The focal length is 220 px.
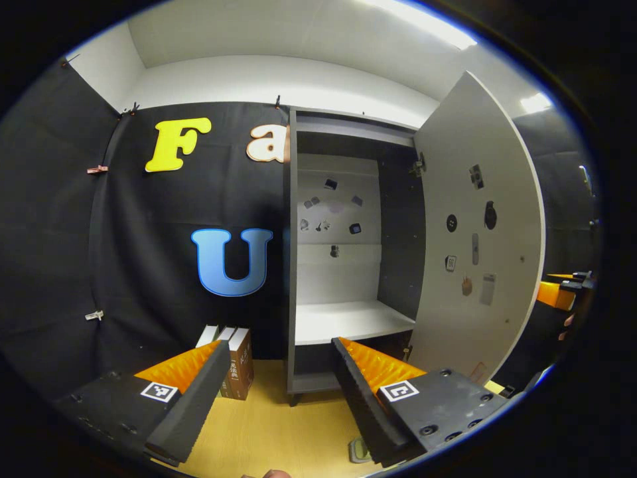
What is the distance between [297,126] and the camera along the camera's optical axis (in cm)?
45.9

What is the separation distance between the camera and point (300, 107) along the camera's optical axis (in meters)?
0.441

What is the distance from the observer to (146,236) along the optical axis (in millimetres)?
636

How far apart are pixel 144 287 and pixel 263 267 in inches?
20.65

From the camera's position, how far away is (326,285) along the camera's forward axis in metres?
0.760

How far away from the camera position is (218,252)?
0.764 meters

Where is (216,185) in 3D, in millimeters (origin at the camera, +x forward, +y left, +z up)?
(761, 403, 251)

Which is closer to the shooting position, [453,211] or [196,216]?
[453,211]

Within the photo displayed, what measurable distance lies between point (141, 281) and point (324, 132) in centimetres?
90.0

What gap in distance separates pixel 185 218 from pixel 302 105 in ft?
2.750

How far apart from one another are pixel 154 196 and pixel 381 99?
138.5cm

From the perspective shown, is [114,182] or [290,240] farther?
[114,182]

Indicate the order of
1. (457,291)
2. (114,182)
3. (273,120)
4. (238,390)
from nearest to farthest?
(457,291) → (238,390) → (114,182) → (273,120)

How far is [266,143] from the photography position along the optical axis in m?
0.829

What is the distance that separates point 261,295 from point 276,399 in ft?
1.571

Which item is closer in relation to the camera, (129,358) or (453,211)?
(453,211)

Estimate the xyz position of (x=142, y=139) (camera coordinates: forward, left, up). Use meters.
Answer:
(0.601, 0.754, 0.530)

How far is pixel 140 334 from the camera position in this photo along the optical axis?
0.592 m

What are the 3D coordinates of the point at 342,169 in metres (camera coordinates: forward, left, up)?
(0.798, -0.101, 0.309)

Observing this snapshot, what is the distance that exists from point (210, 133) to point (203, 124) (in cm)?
7.5

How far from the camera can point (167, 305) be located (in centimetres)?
66.9

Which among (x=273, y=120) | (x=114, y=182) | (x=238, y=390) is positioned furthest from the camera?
(x=273, y=120)

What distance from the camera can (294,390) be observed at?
44.3cm
